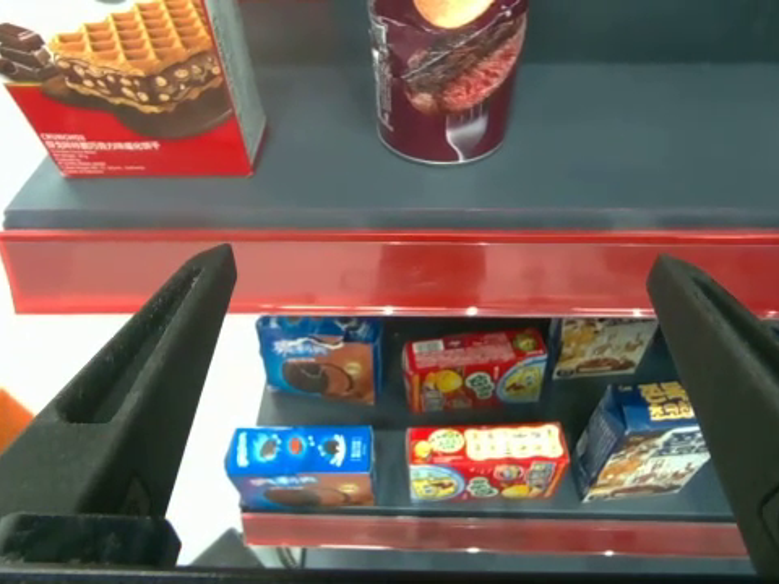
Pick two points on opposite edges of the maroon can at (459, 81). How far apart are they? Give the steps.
Actual span ~ 6.1 cm
Edge pixels: (375, 81), (513, 81)
Apparent span = 513 - 375 = 138 px
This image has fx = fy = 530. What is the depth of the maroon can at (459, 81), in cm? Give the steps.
Depth = focal length * actual span / apparent span = 530 * 6.1 / 138 = 23.4 cm
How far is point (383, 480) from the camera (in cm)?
54.8
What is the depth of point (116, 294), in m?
0.248
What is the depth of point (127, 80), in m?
0.219
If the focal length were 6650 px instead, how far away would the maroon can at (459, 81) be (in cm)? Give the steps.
Depth = focal length * actual span / apparent span = 6650 * 6.1 / 138 = 293.9 cm
